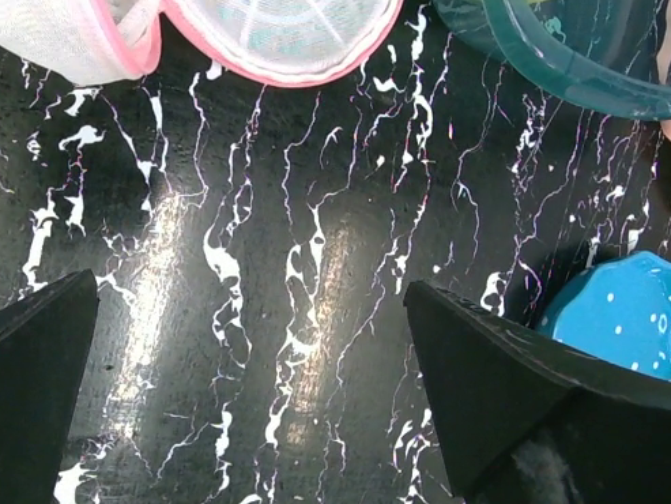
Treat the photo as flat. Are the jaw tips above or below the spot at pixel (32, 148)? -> below
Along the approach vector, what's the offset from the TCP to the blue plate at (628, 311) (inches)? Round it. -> approximately 6 inches
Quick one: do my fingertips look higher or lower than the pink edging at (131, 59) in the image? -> lower
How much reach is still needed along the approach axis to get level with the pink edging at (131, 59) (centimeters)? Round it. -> approximately 10 centimeters
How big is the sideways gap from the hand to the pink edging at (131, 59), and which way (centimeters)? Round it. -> 5 centimeters to the left
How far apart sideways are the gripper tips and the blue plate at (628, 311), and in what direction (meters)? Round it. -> 0.31 meters to the right
